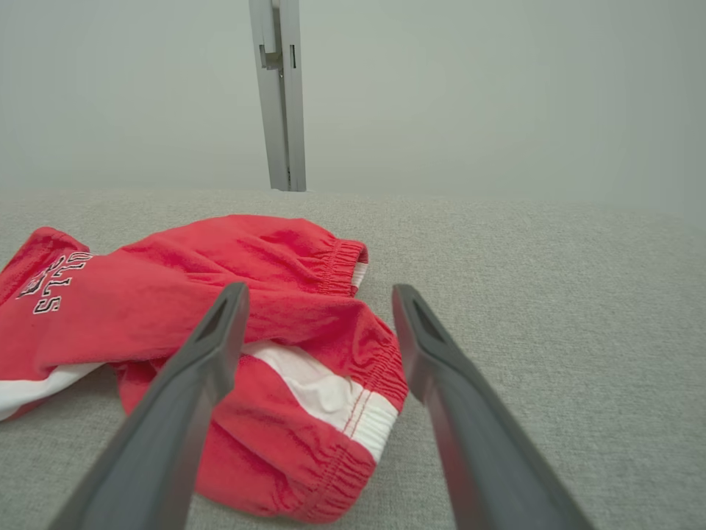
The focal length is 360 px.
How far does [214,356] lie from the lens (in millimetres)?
77

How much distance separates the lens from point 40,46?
0.584 metres

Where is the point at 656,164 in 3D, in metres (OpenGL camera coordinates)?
(0.542, 0.180, -0.700)

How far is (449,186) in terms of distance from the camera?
733mm

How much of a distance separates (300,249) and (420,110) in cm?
51.3

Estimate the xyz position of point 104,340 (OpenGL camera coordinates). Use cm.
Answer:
(-12.3, -3.8, -16.6)

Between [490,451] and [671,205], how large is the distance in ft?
2.959

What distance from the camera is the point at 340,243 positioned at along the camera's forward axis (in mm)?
242

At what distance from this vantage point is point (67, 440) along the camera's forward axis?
0.557 feet

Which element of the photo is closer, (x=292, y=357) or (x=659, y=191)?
(x=292, y=357)

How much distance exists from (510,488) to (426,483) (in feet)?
0.423

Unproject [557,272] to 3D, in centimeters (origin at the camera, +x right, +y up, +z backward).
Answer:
(16.0, -0.6, -30.5)

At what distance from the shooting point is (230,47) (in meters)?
0.596

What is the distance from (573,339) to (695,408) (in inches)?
2.57

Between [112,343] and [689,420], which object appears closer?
[112,343]

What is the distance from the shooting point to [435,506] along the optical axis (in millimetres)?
163

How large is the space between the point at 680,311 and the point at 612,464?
157 mm

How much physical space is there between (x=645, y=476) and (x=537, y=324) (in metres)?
0.097

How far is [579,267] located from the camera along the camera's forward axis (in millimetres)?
313

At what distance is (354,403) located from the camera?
151 mm

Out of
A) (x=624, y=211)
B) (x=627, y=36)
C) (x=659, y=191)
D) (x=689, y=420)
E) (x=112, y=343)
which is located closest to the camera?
(x=112, y=343)

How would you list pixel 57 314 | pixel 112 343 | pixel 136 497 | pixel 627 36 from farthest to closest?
pixel 627 36 → pixel 57 314 → pixel 112 343 → pixel 136 497

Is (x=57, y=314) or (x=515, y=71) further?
(x=515, y=71)
